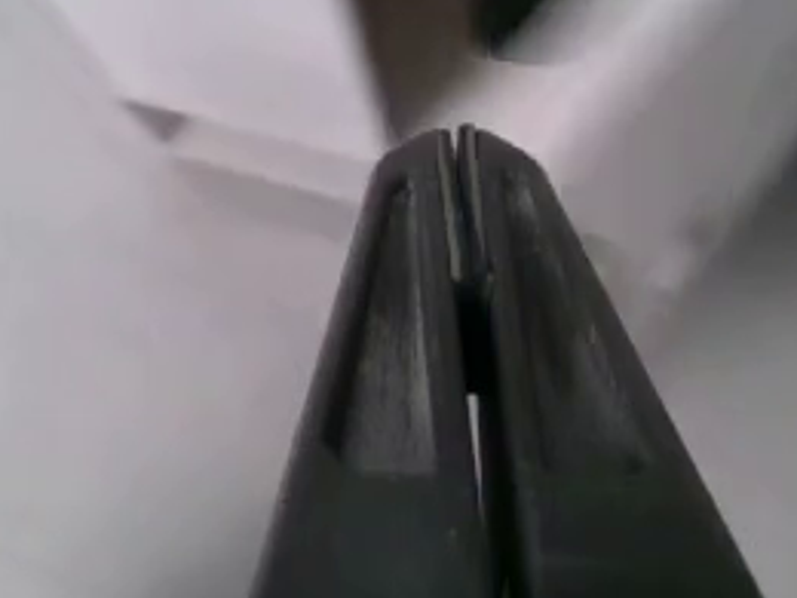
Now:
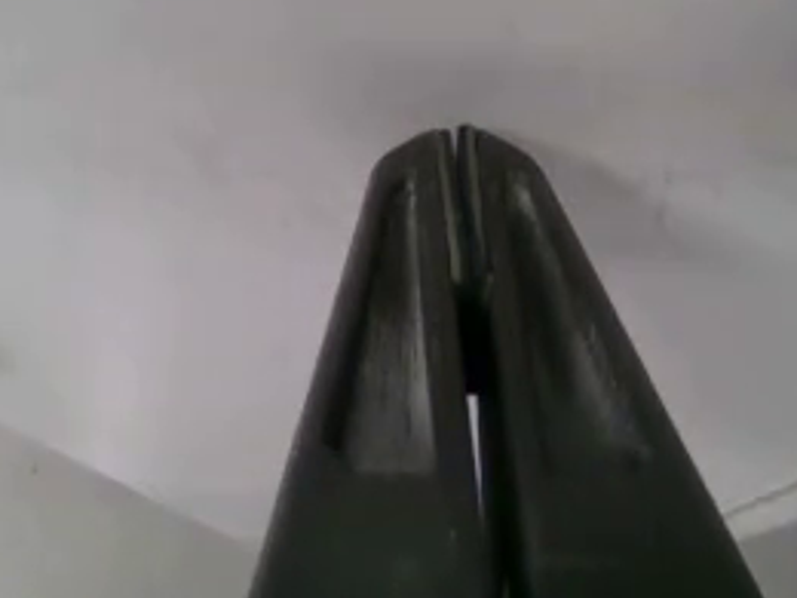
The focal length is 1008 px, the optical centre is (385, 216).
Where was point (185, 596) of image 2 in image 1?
[325, 300]
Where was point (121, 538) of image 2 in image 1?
[270, 254]
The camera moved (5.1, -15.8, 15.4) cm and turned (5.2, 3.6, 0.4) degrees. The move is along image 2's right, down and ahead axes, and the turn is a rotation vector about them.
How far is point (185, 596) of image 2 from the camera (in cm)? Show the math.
Same point in image 1: (325, 300)
Lens distortion: small
Corrected for the turn = (325, 300) rotated by (-5.2, -3.6, -0.4) degrees = (261, 395)
Parallax in y = 395 − 596 = -201 px
Pixels from centre = 395 − 216 = 179 px
Depth = (focal length × move down − pixels from centre × move ahead) / parallax = (1008 × (-15.8) − 179 × 15.4) / (-201) = (-15926.4 − 2756.6) / (-201) = -18683 / (-201) = 93.0 cm
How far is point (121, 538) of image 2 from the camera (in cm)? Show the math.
Same point in image 1: (270, 254)
Lens distortion: small
Corrected for the turn = (270, 254) rotated by (-5.2, -3.6, -0.4) degrees = (205, 348)
Parallax in y = 348 − 538 = -190 px
Pixels from centre = 348 − 216 = 132 px
Depth = (focal length × move down − pixels from centre × move ahead) / parallax = (1008 × (-15.8) − 132 × 15.4) / (-190) = (-15926.4 − 2032.8) / (-190) = -17959.2 / (-190) = 94.5 cm
